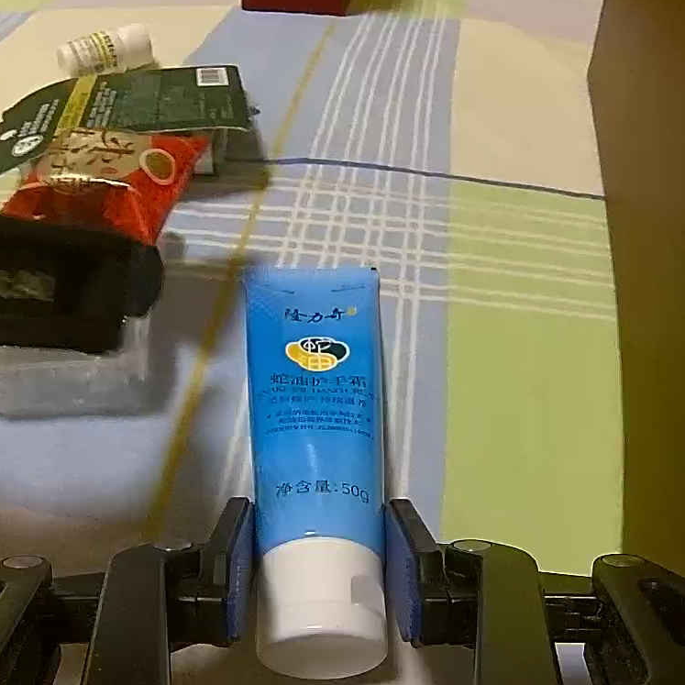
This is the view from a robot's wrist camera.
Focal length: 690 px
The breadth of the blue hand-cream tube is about 2.7 centimetres.
